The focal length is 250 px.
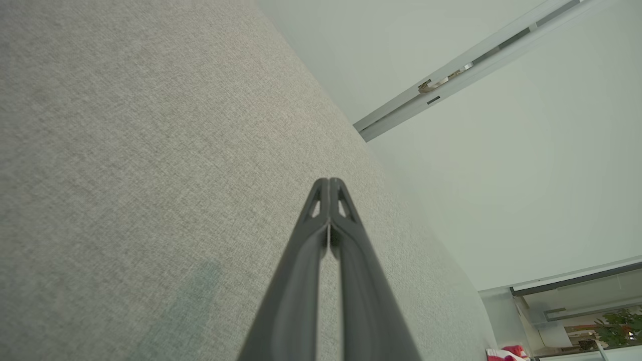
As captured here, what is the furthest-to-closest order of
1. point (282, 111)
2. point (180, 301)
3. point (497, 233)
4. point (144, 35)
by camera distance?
point (497, 233), point (282, 111), point (144, 35), point (180, 301)

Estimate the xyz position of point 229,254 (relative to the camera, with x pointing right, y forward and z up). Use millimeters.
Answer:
(-62, 157, -55)

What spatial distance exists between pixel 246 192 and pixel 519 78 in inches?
28.73

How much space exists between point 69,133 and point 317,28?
60.3 centimetres

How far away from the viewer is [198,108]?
18.5 cm

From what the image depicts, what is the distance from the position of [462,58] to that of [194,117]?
0.65m

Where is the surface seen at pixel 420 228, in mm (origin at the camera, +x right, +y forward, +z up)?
(175, 449, -107)

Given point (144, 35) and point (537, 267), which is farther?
point (537, 267)

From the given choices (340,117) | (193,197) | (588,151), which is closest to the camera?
(193,197)

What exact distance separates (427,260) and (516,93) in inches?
20.86

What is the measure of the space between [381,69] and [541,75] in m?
0.39

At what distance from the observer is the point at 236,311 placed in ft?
0.48

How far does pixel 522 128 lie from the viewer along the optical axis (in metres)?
0.67

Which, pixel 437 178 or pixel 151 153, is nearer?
pixel 151 153

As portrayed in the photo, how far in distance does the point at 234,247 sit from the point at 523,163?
34.46 inches

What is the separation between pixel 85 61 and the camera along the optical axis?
0.14 meters

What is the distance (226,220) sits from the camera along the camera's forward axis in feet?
0.54

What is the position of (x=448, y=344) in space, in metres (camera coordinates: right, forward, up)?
(0.169, 0.326, -0.240)

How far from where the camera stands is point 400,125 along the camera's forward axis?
0.73 meters

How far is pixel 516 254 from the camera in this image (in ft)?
3.16

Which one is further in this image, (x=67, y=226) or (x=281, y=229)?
(x=281, y=229)

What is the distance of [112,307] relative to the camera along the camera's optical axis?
0.352ft

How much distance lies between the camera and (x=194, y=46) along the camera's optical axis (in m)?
0.21
